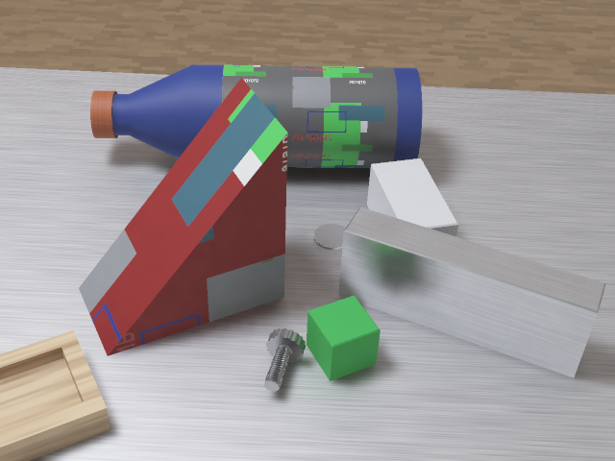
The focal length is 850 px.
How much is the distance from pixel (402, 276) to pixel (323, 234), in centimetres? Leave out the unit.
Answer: 8
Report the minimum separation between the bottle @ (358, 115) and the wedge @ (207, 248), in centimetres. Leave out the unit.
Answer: 5
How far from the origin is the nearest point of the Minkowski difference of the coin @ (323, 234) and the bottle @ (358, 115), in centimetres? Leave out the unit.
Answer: 4
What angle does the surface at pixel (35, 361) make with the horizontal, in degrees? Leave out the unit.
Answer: 88
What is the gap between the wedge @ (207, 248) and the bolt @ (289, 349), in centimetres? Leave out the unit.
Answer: 3
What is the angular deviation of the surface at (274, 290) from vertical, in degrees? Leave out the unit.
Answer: 0
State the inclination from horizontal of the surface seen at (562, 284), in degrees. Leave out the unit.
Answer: 0
